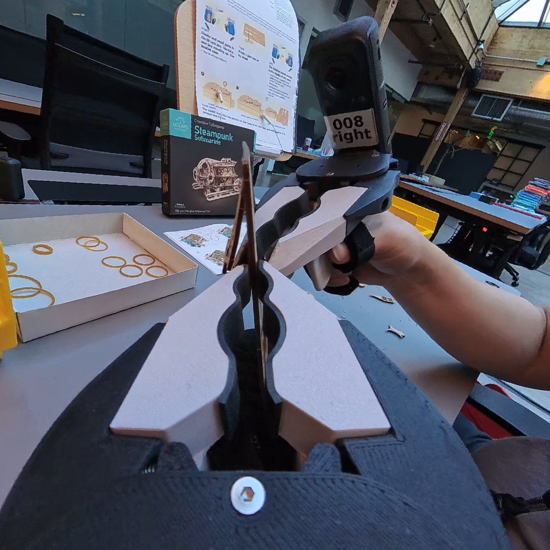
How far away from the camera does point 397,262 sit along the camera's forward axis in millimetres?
277

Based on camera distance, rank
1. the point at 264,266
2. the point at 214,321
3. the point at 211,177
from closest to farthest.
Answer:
the point at 214,321
the point at 264,266
the point at 211,177

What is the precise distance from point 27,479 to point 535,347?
0.458 metres

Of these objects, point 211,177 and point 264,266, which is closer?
point 264,266

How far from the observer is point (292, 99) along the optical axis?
2.483 ft

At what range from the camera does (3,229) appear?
31.4 centimetres

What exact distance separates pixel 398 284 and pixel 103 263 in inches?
13.69

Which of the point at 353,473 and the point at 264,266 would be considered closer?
the point at 353,473

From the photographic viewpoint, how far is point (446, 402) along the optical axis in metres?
0.328

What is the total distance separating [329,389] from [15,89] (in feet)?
7.271

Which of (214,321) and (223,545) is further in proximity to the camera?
(214,321)

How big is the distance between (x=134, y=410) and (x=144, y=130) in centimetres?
155.5

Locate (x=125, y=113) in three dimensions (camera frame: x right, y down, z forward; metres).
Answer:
(-0.628, -0.670, 1.227)

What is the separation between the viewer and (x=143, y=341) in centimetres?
8.5

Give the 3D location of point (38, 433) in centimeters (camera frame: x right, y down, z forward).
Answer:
(-15.3, 10.3, 17.3)

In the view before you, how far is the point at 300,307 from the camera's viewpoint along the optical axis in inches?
4.03

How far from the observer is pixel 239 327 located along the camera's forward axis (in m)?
0.107

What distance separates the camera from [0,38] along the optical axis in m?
1.806

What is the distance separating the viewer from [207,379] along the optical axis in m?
0.073

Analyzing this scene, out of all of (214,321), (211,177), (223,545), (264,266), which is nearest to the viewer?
(223,545)

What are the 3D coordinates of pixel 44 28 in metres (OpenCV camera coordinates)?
(-2.287, -2.426, 2.904)

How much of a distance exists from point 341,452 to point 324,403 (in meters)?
0.011

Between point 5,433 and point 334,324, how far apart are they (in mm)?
219
